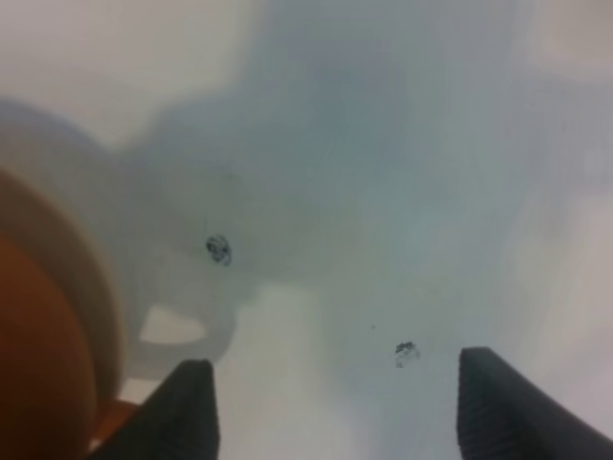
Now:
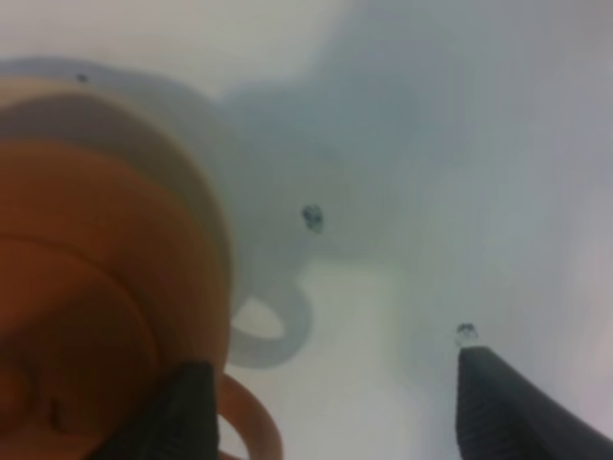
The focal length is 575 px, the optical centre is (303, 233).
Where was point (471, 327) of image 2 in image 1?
[411, 345]
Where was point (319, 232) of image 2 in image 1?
[226, 264]
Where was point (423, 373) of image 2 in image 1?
[364, 401]
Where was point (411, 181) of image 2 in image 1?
[325, 196]
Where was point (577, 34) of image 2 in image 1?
[491, 15]
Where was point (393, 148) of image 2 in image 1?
[300, 161]
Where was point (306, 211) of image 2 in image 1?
[210, 242]
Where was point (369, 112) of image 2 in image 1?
[268, 125]
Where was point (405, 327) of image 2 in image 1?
[338, 355]
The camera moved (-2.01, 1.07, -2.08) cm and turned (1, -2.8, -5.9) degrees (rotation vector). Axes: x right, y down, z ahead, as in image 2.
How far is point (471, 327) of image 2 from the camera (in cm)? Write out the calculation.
In image 1: (411, 345)
Lens distortion: small
With the camera's turn undone = (411, 345) rotated by (-1, 2.8, 5.9) degrees = (428, 369)
Disparity in x = 428 − 471 = -43 px
Pixels from centre = 428 − 303 = 125 px
Depth = (focal length × move right − pixels from centre × move ahead) / disparity = (575 × (-2.01) − 125 × (-2.08)) / (-43) = (-1155.75 − (-260)) / (-43) = -895.75 / (-43) = 20.8 cm
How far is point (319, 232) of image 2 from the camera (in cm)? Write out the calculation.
In image 1: (226, 264)
Lens distortion: small
With the camera's turn undone = (226, 264) rotated by (-1, 2.8, 5.9) degrees = (251, 267)
Disparity in x = 251 − 319 = -68 px
Pixels from centre = 251 − 303 = -52 px
Depth = (focal length × move right − pixels from centre × move ahead) / disparity = (575 × (-2.01) − (-52) × (-2.08)) / (-68) = (-1155.75 − 108.16) / (-68) = -1263.91 / (-68) = 18.6 cm
